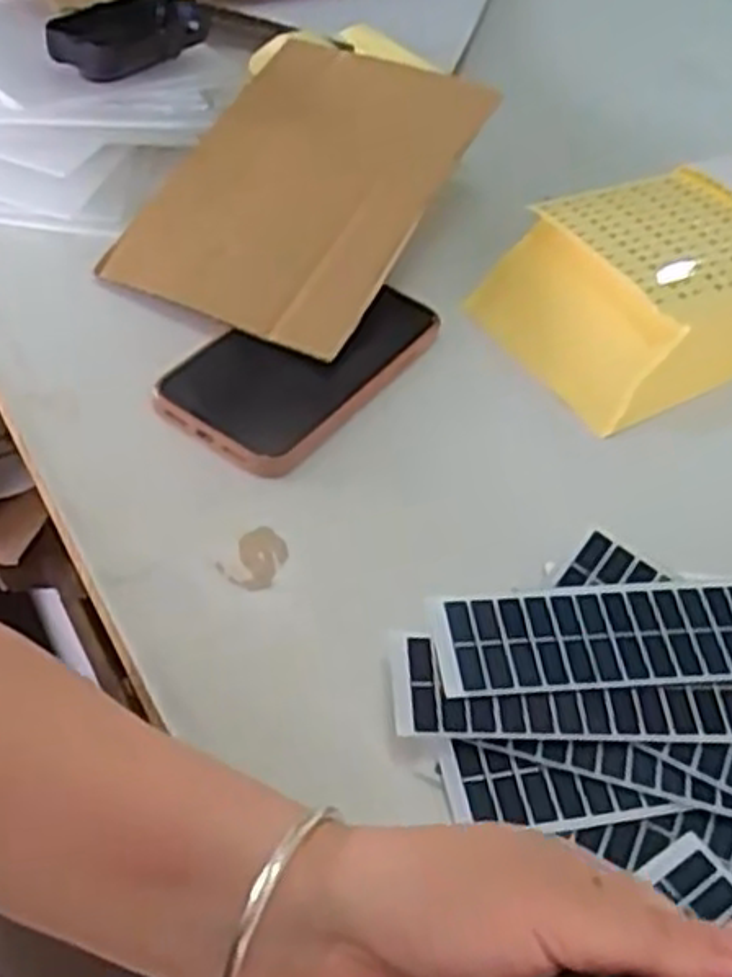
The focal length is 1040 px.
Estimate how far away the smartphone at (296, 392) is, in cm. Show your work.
Edge pixels: (211, 448), (391, 286)
Physical size parallel to the image plane: about 11.8 cm
Apparent size = sqrt((391 - 211)^2 + (448 - 286)^2) = 242 px
Distance = focal length * physical size / apparent size = 1040 * 11.8 / 242 = 50.7 cm
